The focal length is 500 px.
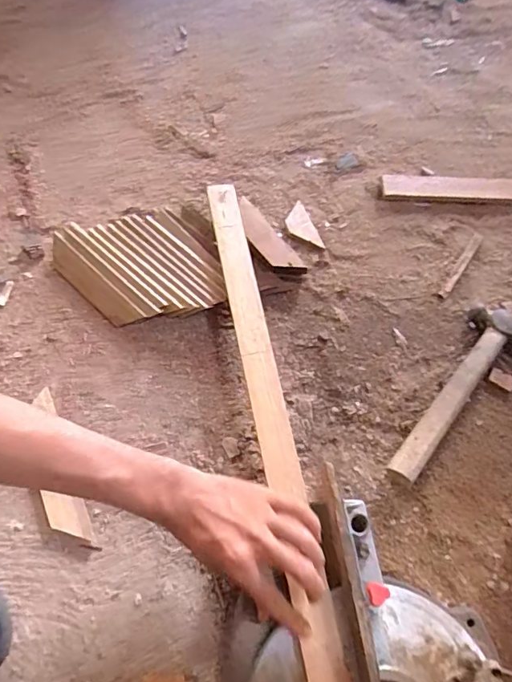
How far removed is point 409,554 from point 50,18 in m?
0.983

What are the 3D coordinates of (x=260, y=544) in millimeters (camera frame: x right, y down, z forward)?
(4, 161, 389)

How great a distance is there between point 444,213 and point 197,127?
0.383 m

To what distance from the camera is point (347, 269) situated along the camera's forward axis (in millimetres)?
649

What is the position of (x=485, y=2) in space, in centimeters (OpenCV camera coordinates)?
(44.9, -66.0, 97.4)

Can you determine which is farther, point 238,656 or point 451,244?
point 451,244

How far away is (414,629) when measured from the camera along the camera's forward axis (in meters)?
0.433

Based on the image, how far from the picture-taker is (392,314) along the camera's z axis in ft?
2.047

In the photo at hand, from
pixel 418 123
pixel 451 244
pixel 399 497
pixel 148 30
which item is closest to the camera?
pixel 399 497

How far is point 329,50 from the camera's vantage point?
0.855 metres

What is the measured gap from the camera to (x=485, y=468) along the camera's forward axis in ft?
1.766

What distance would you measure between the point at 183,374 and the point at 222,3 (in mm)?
714

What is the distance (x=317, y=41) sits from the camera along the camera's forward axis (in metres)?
0.862

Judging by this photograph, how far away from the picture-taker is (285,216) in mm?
682

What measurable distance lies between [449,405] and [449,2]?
2.823 ft

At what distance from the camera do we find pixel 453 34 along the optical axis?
0.928 m

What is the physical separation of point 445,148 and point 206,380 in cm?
51.7

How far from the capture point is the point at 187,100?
77.7cm

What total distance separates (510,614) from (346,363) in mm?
301

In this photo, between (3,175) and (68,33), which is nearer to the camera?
(3,175)

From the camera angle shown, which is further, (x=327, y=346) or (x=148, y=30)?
(x=148, y=30)

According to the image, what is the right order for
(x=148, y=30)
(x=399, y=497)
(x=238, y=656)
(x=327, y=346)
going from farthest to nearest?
(x=148, y=30)
(x=327, y=346)
(x=399, y=497)
(x=238, y=656)

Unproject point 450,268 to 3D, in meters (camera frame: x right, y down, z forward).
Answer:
(0.257, -0.096, 0.652)
